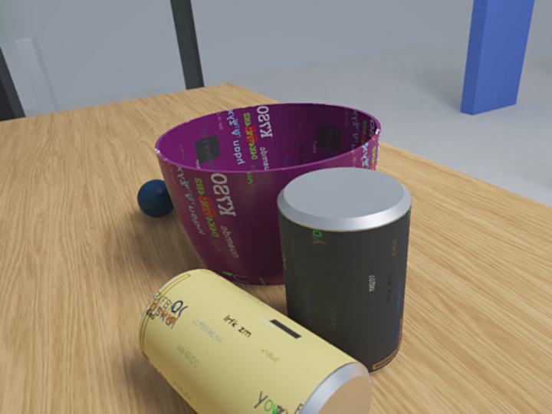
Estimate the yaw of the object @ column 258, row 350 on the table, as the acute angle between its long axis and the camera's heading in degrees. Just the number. 42
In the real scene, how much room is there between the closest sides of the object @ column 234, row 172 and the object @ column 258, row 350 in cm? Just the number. 4.1
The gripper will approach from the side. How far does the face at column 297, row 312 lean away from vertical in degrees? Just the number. 0
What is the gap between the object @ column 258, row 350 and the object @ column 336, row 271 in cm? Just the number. 0.8
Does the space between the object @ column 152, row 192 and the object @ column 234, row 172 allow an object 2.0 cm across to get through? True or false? true
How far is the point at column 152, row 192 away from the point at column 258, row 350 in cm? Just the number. 28.6
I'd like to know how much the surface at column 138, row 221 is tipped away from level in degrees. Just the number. 0
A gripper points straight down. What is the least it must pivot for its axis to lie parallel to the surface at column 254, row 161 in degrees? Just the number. 11
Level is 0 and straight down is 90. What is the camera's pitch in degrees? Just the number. 27
